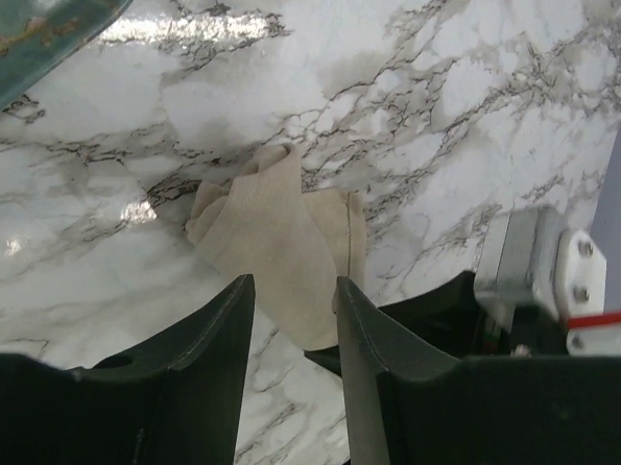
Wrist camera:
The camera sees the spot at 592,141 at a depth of 20.5 in.
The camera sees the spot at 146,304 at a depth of 8.4 in.
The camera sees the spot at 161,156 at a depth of 7.6 in.
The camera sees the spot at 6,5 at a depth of 5.5 in.
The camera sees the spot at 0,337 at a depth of 6.9 in.
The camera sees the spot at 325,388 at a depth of 13.2 in.
